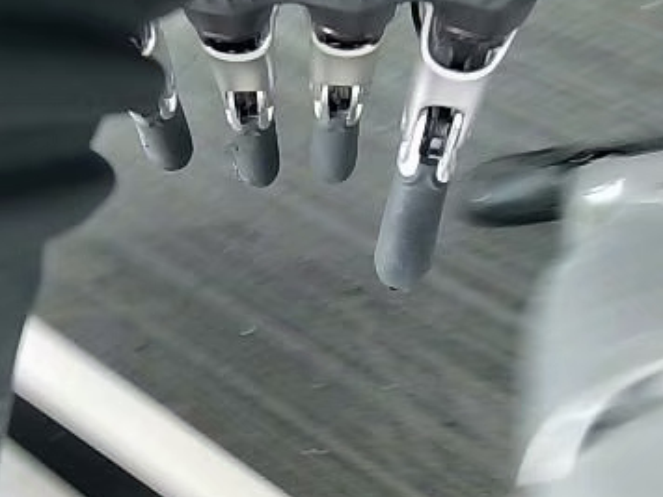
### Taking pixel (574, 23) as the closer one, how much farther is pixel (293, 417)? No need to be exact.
My estimate is 0.13m.

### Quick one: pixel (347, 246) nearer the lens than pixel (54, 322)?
yes

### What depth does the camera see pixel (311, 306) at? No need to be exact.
I'd say 0.69m.

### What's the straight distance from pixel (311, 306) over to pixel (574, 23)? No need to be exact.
~0.39m

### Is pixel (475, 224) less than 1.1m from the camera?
yes

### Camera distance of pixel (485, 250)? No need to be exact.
Maybe 0.63m.

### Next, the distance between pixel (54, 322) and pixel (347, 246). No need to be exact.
Estimated: 0.44m.

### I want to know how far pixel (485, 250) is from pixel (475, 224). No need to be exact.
My estimate is 0.03m.

